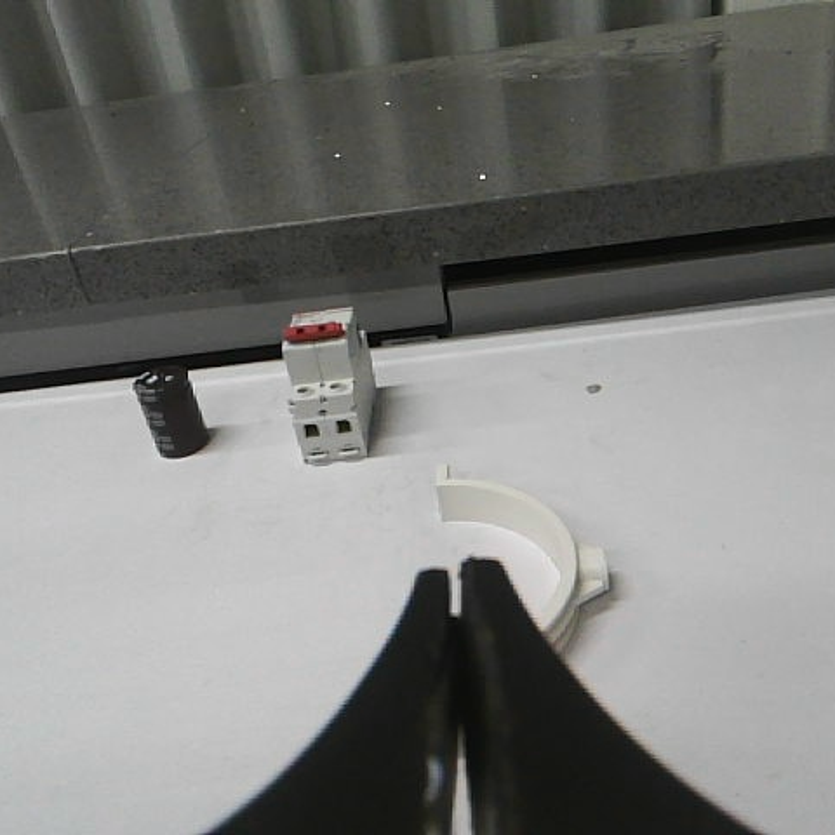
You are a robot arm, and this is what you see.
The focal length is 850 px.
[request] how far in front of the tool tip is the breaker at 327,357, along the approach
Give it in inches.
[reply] About 13.2 inches.
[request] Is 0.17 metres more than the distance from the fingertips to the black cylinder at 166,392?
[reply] Nope.
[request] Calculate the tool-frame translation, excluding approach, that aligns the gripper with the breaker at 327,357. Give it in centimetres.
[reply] Left by 7.1 centimetres, down by 6.9 centimetres.
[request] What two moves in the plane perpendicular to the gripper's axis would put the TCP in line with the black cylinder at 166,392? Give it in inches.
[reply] Left by 6.5 inches, down by 3.7 inches.
